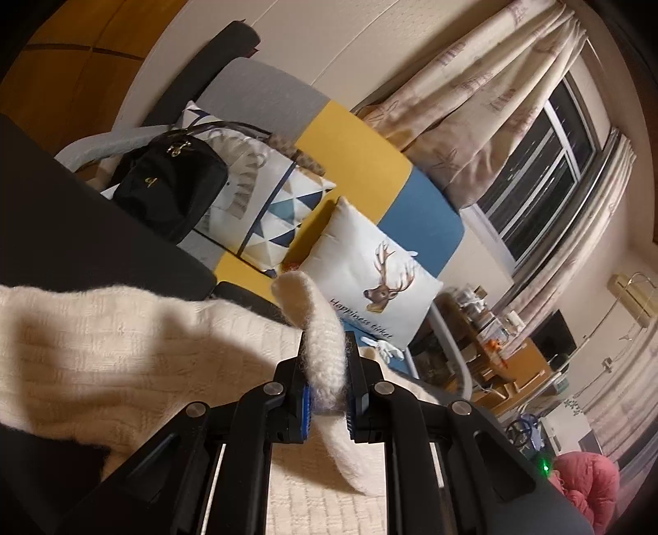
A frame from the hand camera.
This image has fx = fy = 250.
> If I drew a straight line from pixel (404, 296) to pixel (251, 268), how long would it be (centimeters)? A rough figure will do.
approx. 49 cm
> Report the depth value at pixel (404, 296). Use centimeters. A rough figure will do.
approx. 80 cm
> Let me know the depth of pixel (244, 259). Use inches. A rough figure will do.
approx. 27 in
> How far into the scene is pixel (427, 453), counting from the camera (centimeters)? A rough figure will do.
approx. 5 cm
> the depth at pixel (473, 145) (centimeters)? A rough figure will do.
approx. 73 cm
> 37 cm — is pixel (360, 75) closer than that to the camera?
no
